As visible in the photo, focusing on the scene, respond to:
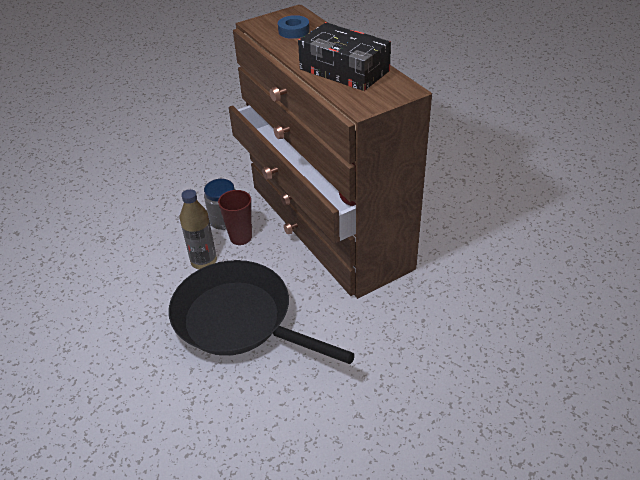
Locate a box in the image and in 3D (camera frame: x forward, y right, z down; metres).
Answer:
(344, 55), at (1.114, 0.042, -0.313)

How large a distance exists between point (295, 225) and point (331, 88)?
1.304ft

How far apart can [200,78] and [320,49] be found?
1.00 meters

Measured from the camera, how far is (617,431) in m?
1.12

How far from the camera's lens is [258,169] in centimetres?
155.8

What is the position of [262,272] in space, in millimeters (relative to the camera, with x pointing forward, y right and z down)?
(1379, -121, 68)

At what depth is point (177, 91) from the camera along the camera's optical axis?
2.00 meters

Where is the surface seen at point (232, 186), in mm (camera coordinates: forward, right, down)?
(1484, -198, -121)

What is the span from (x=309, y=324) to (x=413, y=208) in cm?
31.0

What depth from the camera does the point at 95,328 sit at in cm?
132.9

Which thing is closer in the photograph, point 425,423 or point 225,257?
point 425,423

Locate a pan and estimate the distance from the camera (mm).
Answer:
(237, 310), 1344 mm

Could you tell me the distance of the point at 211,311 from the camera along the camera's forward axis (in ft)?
4.41

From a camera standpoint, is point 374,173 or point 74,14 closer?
point 374,173

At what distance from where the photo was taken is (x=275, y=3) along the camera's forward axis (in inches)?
95.78

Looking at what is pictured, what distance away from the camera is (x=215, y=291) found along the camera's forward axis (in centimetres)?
138.5

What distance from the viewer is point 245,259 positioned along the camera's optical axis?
145.7 cm

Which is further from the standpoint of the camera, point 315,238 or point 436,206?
point 436,206

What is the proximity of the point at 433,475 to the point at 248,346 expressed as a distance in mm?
399
